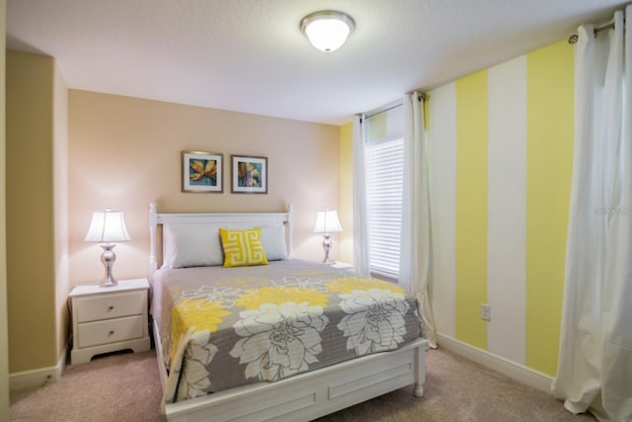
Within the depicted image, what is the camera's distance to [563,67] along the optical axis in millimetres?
2211

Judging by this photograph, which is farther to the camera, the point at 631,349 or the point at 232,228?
the point at 232,228

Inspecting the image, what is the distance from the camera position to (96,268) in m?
3.11

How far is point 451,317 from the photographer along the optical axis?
9.72 feet

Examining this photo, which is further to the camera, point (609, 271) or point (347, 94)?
point (347, 94)

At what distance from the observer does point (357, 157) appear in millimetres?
3934

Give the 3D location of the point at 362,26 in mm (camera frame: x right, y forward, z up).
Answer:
(289, 2035, 1138)

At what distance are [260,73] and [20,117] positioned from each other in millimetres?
1736

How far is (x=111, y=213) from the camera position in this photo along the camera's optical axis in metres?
2.89

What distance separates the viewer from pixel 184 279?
2.54m

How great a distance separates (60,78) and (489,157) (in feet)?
11.6

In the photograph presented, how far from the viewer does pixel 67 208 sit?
2.97 meters

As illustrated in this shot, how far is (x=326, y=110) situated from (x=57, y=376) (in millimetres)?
3381

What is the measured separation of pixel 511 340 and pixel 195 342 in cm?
229

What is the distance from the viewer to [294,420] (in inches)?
69.5

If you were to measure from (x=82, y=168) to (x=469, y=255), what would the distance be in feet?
11.7

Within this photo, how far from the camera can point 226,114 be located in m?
3.72

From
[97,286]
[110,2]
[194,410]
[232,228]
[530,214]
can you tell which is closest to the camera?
[194,410]

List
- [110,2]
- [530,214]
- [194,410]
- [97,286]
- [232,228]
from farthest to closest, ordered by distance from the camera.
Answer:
[232,228], [97,286], [530,214], [110,2], [194,410]

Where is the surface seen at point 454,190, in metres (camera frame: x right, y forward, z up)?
(1.24, 2.96, 0.19)

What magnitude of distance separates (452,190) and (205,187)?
252 centimetres

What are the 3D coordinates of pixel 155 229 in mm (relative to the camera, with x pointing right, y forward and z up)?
(-1602, 3297, -187)
